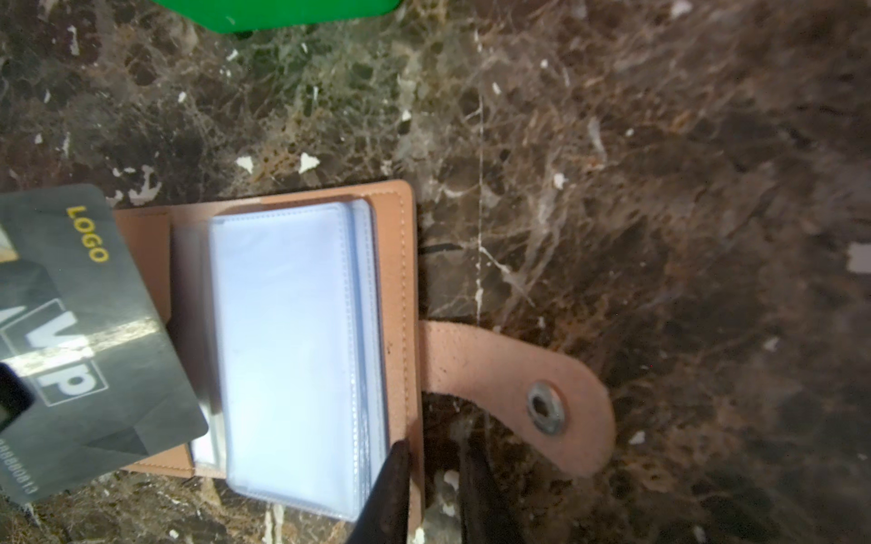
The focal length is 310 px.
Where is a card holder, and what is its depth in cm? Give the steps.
Pixel: (295, 276)
Endpoints: (289, 208), (309, 510)
Apparent size = √((309 - 289)² + (510 - 208)²) = 303 px
Actual size ≈ 9.3 cm
Depth = focal length · actual size / apparent size = 310 · 9.3 / 303 = 9.5 cm
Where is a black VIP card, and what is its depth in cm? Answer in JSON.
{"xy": [86, 346], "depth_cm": 9.4}
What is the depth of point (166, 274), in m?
0.119
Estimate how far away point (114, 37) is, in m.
0.130
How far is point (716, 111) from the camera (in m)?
0.073
